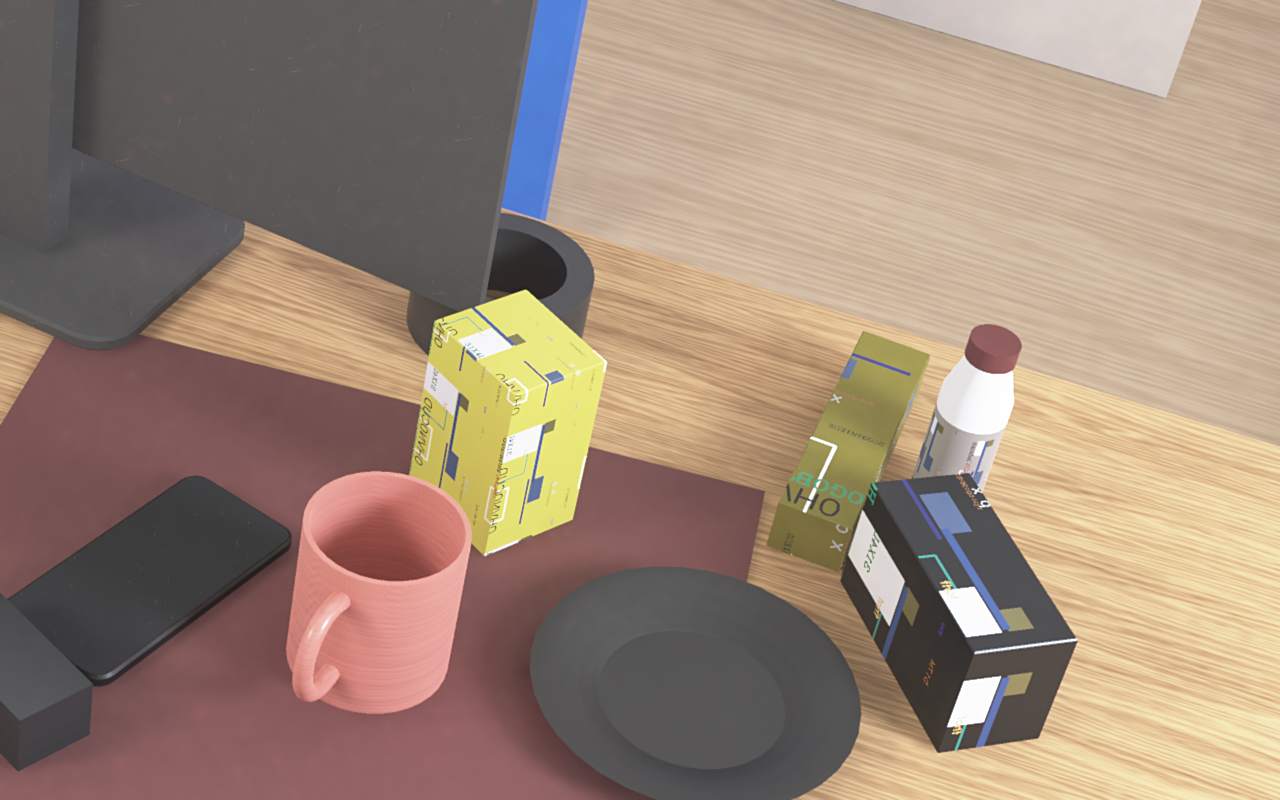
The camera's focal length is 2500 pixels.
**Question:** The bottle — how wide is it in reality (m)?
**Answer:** 0.04

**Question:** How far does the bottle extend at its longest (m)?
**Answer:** 0.09

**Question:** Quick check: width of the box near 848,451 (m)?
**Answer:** 0.05

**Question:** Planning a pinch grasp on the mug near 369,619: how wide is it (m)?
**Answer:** 0.08

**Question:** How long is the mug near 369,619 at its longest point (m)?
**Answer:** 0.12

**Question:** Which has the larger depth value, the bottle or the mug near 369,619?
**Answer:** bottle

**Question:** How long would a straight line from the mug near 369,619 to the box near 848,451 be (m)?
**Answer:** 0.35

